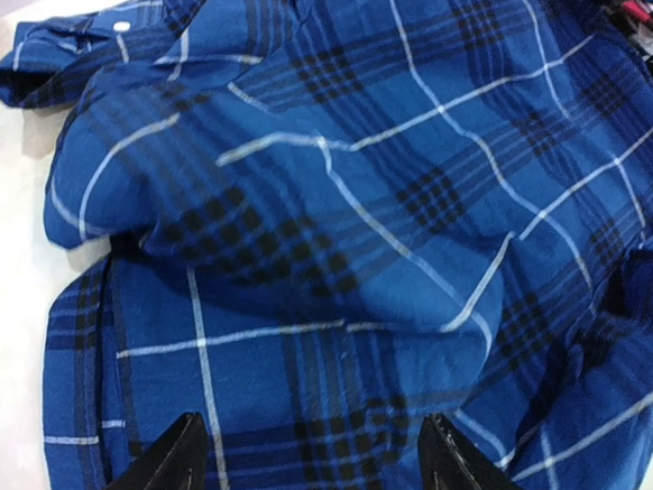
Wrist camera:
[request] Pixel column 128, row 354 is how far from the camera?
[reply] 15.3 cm, roughly.
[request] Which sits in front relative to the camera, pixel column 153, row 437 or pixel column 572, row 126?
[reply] Pixel column 153, row 437 is closer to the camera.
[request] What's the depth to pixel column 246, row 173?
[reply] Pixel column 246, row 173 sits about 14.6 cm away.
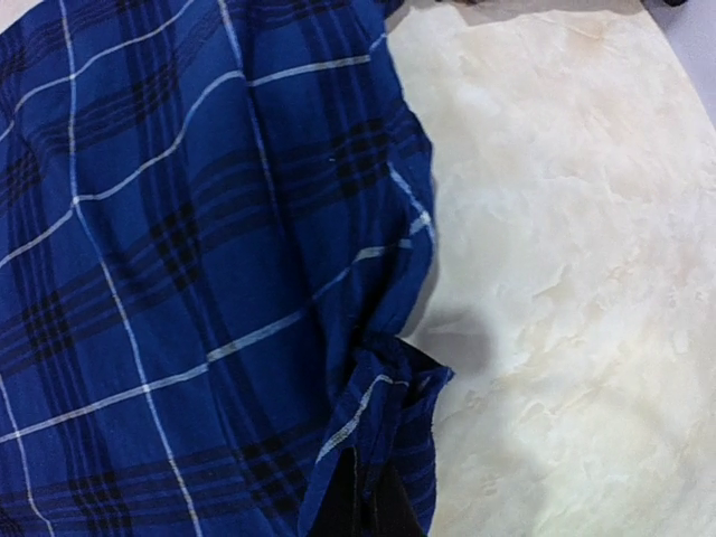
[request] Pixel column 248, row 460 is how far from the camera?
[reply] 13.7 cm, roughly.
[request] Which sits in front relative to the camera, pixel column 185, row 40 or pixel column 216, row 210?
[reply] Pixel column 216, row 210 is closer to the camera.
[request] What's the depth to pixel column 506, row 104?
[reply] Pixel column 506, row 104 sits about 18.8 cm away.
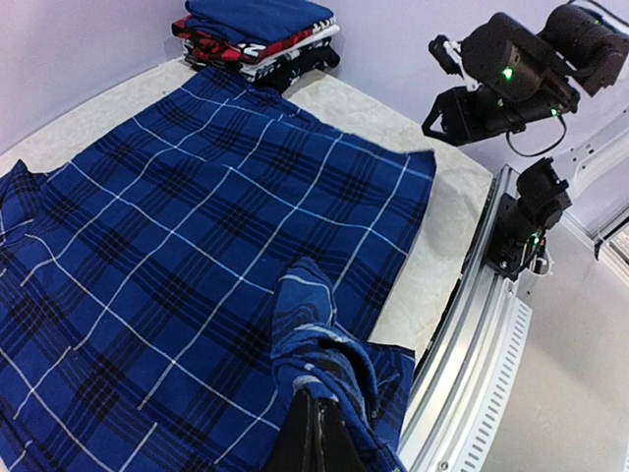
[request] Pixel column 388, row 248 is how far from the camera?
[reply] 40.0 cm, roughly.
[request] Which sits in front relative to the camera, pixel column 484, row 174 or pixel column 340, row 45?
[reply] Pixel column 484, row 174 is closer to the camera.
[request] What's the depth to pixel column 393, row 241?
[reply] Pixel column 393, row 241 sits about 40.6 cm away.
